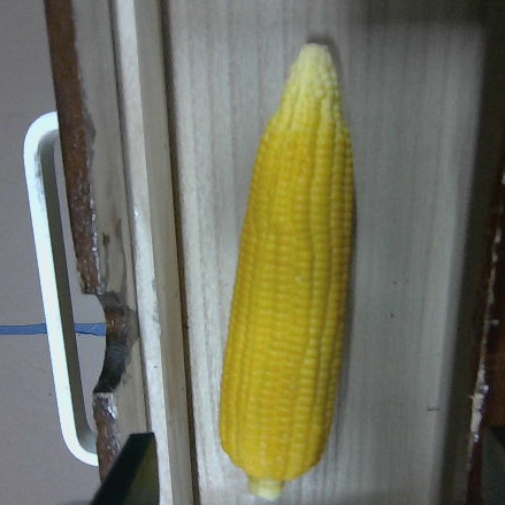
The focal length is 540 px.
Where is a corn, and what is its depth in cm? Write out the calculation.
Position in the image: (288, 312)
Edge pixels: (263, 496), (325, 48)
Size in pixels = √((325 − 263)² + (496 − 48)²) = 452 px
Physical size ≈ 18.7 cm
Distance from the camera = focal length × physical size / size in pixels = 540 × 18.7 / 452 = 22.3 cm
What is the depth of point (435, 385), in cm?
24.5
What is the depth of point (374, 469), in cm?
26.1
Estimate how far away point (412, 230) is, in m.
0.222
